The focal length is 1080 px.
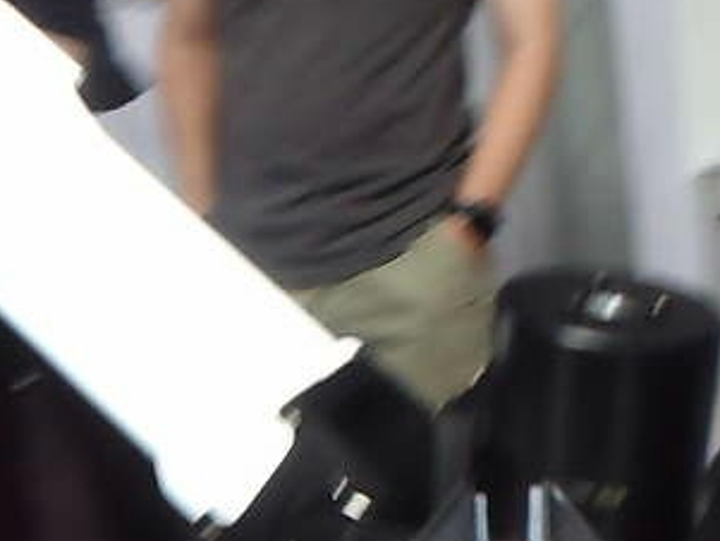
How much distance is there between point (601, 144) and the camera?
7.180ft

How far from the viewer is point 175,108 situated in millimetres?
1157

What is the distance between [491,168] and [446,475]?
83.7 cm

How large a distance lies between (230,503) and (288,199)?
0.814 metres

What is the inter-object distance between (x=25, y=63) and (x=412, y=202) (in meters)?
0.759

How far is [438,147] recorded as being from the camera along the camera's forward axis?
44.79 inches

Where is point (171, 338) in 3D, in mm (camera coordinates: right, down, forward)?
(-55, 20, 327)

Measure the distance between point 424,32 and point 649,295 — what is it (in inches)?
33.46

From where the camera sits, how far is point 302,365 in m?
0.342

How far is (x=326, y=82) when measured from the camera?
3.605 ft

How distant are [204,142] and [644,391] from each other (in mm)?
939

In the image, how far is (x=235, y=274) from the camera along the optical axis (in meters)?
0.364

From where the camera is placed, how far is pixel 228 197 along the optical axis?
1.156m

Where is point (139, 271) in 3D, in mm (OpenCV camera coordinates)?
(-65, 0, 336)

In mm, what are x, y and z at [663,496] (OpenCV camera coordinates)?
(78, 58, 275)

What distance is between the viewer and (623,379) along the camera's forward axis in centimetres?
26.6

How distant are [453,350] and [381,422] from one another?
2.770 ft

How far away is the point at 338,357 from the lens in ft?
1.160
